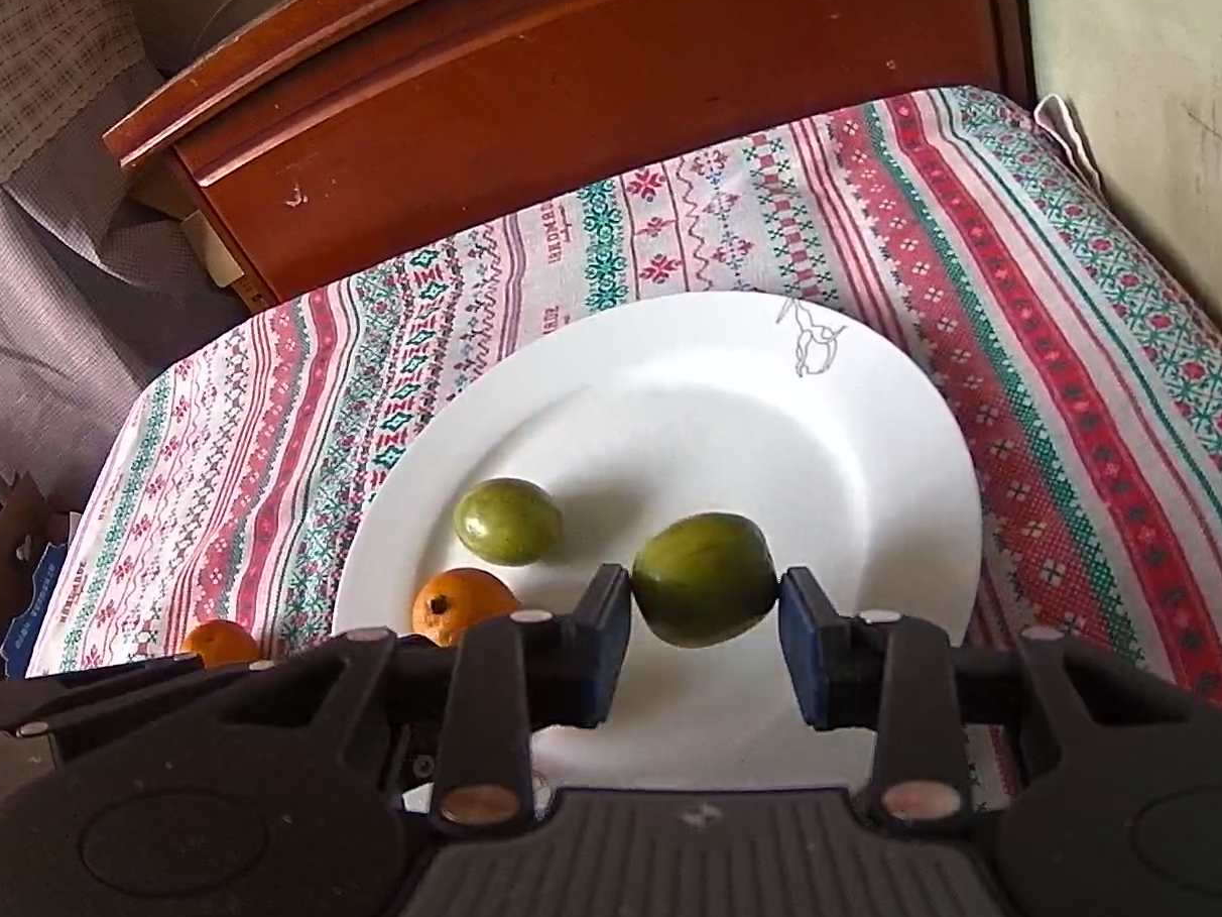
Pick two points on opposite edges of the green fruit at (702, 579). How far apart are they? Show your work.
Physical size ≈ 2.5 cm
Endpoints: (683, 520), (723, 640)
Apparent size = √((723 - 683)² + (640 - 520)²) = 126 px
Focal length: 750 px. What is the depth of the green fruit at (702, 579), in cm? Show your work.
Depth = focal length · physical size / apparent size = 750 · 2.5 / 126 = 14.9 cm
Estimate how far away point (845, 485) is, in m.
0.213
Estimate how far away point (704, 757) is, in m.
0.171
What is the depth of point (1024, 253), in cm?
25.3
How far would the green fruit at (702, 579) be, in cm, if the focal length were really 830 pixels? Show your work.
Depth = focal length · physical size / apparent size = 830 · 2.5 / 126 = 16.5 cm
